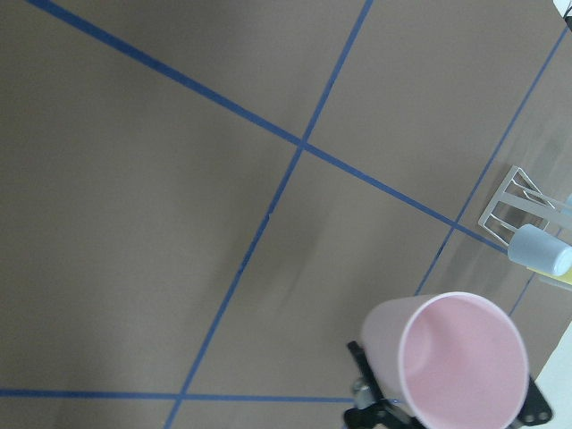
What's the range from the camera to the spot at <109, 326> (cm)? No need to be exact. around 50 centimeters
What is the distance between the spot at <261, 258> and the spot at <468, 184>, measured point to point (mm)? around 423 millimeters
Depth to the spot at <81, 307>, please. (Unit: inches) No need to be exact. around 19 inches
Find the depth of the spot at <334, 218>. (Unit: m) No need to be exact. around 0.62 meters
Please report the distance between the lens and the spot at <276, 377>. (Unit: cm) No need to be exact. around 69 centimeters
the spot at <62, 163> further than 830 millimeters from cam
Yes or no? no
